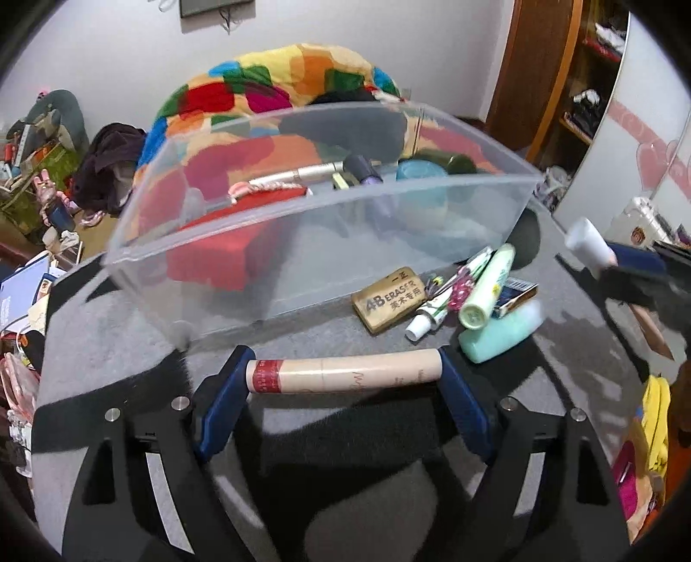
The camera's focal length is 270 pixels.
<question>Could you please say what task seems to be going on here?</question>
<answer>A gripper is holding a pale cylindrical item with a red band, apparently to sort or tidy small objects.</answer>
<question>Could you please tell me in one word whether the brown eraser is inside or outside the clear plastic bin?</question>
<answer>Outside</answer>
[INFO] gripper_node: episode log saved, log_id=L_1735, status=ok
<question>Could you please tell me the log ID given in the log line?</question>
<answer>The log ID is L_1735.</answer>
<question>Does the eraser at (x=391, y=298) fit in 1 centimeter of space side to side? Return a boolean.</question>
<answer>False</answer>
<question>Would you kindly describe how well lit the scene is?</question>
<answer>The scene is fairly well lit, though the corners of the image are dark.</answer>
